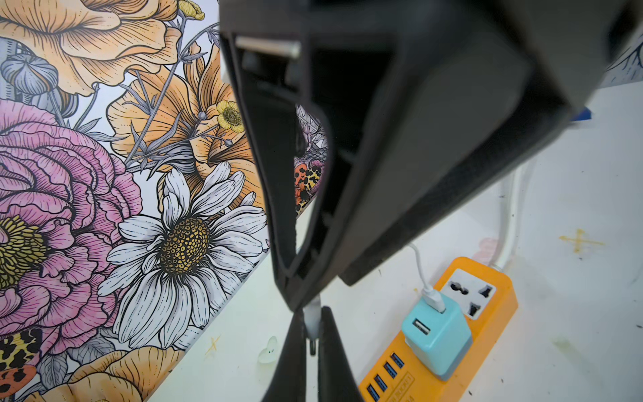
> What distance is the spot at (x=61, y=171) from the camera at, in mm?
Approx. 333 millimeters.
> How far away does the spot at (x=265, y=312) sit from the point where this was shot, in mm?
Approx. 374 millimeters.
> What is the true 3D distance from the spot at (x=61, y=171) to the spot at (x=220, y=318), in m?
Approx. 0.332 meters.
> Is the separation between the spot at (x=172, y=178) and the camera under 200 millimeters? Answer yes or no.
No.
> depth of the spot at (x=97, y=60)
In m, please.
Approx. 0.346 meters.
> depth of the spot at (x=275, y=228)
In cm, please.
Approx. 7.6 centimeters.
